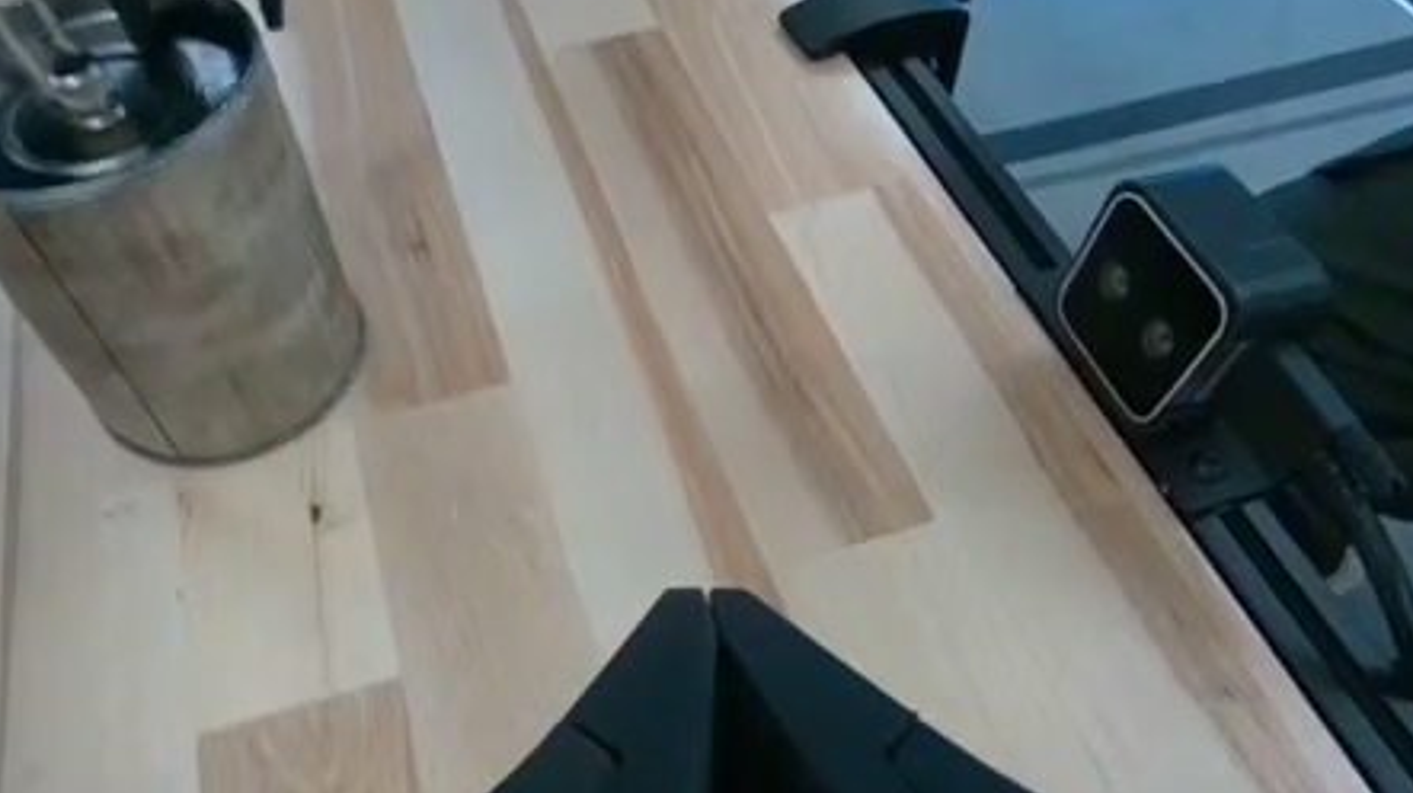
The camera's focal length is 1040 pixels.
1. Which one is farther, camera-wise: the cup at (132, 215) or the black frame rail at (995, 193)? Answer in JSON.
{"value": "black frame rail"}
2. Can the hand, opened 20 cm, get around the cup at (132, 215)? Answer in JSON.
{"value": true}
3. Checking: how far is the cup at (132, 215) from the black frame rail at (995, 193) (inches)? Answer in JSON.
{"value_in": 9.7}
